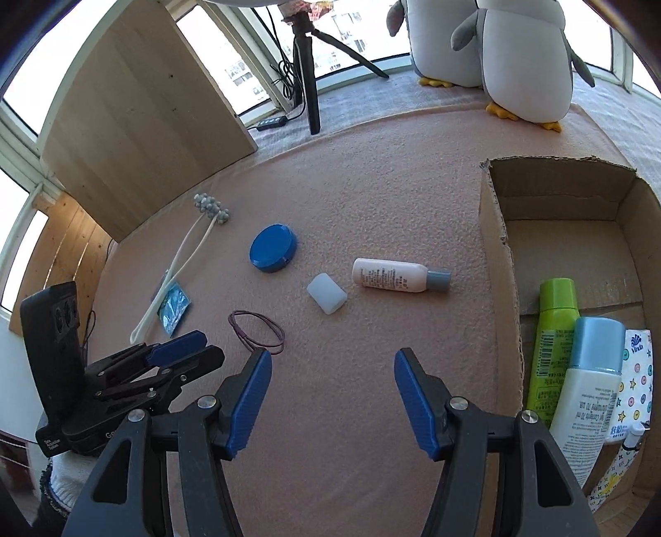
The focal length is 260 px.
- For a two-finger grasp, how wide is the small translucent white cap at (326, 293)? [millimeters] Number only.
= 21
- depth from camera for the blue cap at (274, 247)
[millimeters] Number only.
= 239
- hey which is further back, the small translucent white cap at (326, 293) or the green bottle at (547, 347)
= small translucent white cap
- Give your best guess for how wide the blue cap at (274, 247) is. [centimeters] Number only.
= 5
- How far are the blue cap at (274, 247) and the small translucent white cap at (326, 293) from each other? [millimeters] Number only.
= 78
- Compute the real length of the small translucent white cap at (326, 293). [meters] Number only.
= 0.03
